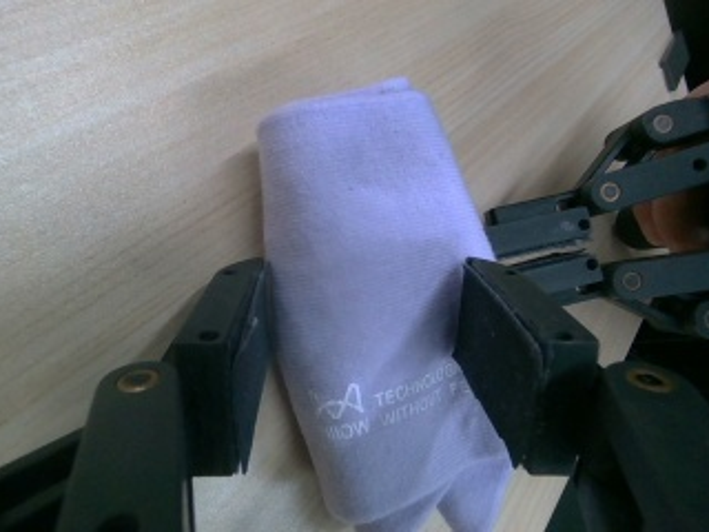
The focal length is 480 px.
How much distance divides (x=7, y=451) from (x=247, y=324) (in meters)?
0.05

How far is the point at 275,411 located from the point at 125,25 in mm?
88

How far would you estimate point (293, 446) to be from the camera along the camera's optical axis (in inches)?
4.47

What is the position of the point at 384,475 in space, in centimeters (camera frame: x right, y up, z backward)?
(0.6, -4.0, -9.2)

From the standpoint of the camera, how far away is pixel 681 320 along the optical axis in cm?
13.5

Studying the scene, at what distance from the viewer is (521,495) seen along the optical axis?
17.6 cm

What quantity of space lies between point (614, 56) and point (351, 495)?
0.26 metres

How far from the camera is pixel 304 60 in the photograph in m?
0.12

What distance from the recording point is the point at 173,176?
0.10 metres

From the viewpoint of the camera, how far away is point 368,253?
0.296 ft

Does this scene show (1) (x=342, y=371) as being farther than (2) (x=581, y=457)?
Yes

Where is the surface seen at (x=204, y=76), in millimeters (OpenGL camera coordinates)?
(-33, 42, -103)

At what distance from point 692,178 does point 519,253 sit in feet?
0.15

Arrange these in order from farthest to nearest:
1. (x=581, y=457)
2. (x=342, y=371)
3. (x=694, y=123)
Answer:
1. (x=694, y=123)
2. (x=342, y=371)
3. (x=581, y=457)

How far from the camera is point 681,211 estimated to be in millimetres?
169

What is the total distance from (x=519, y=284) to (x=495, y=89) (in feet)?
0.39

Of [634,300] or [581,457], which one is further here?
[634,300]

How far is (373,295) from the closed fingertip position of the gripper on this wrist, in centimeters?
2.3

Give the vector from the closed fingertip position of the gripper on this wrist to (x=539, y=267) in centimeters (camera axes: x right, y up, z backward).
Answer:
(4.8, 0.7, -1.7)

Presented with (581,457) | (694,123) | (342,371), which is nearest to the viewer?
(581,457)

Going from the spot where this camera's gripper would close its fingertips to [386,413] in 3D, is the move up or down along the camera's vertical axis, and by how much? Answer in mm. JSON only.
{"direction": "down", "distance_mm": 21}

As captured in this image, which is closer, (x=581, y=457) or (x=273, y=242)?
(x=581, y=457)

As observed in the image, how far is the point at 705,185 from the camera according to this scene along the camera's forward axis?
16.3 cm

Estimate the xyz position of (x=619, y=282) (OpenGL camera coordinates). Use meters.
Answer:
(0.069, -0.004, -0.131)

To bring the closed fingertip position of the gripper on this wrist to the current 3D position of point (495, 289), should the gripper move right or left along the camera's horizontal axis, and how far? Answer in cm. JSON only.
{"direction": "right", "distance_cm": 2.2}

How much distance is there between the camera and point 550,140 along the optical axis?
20.4 cm

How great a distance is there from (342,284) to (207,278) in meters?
0.03
